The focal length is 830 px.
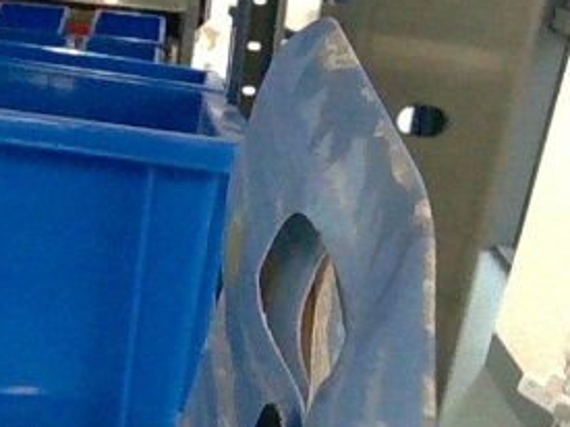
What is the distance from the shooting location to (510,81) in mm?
223

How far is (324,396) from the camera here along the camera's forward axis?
0.270ft

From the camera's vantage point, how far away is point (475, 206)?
0.235 m

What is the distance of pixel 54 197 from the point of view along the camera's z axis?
1.248ft

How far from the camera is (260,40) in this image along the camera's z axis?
873 millimetres

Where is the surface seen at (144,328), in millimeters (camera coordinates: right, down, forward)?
(-69, 57, 401)

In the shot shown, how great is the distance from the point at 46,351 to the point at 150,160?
0.358 feet

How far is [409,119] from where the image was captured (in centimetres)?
22.5

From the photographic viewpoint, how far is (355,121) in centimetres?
9.3

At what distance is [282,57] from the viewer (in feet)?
0.487

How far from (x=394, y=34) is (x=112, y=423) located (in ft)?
0.895

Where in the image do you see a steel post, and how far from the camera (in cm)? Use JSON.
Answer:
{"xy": [475, 36], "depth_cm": 21.9}

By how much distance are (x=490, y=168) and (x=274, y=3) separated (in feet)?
2.186

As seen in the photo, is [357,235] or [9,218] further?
[9,218]

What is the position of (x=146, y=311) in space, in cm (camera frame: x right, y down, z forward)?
(-6.7, 4.8, 39.9)

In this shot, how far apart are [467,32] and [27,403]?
29.0 centimetres
